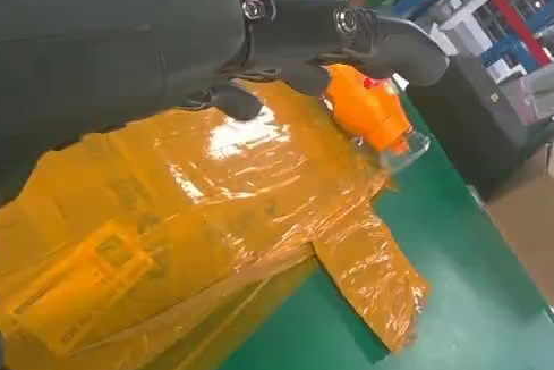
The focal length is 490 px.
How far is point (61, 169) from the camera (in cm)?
28.3
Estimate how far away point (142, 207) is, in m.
0.31
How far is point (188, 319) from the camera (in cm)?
30.0
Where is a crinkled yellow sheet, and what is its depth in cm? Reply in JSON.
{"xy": [159, 219], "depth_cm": 31.8}
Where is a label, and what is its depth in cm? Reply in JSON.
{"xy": [68, 296], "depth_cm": 25.0}
